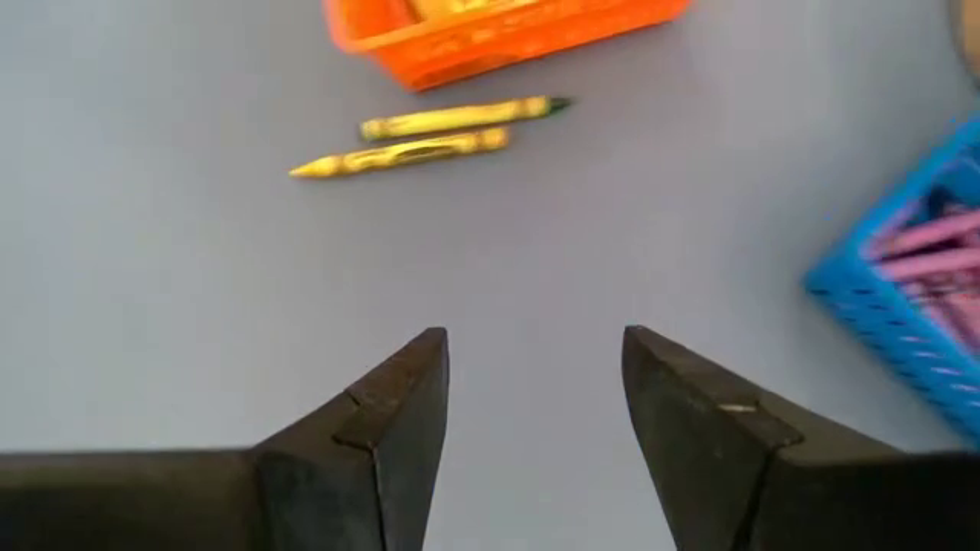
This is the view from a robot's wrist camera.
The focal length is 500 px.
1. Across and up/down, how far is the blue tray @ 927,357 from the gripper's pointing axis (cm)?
12.9 centimeters to the right, 2.4 centimeters down.
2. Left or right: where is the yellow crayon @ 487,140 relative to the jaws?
Left.
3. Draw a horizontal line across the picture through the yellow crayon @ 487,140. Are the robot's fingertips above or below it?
Below.
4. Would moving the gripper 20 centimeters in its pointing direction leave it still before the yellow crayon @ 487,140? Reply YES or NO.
NO.
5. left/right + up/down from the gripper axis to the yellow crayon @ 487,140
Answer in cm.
1.2 centimeters to the left, 3.5 centimeters up.
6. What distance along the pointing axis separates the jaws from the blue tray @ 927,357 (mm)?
42 millimeters.
